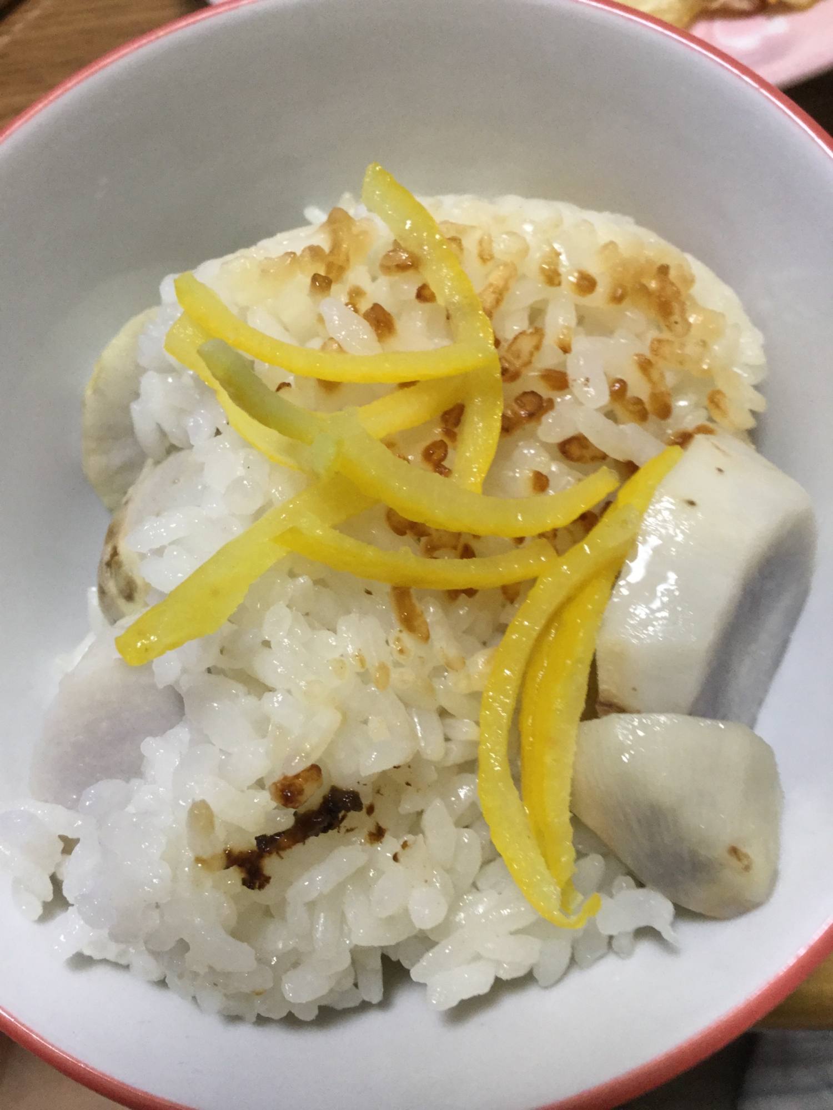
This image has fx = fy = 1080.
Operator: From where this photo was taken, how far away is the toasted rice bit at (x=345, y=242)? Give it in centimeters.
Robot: 15.7cm
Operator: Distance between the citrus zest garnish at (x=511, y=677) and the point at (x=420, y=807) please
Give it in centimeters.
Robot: 2.4cm
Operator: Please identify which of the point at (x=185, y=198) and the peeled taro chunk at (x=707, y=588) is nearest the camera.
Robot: The peeled taro chunk at (x=707, y=588)
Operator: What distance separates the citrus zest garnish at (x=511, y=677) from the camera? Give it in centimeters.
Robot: 13.7cm
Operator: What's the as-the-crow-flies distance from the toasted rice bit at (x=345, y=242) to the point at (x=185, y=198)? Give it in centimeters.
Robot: 3.4cm
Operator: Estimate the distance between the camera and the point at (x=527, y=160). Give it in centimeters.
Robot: 17.3cm
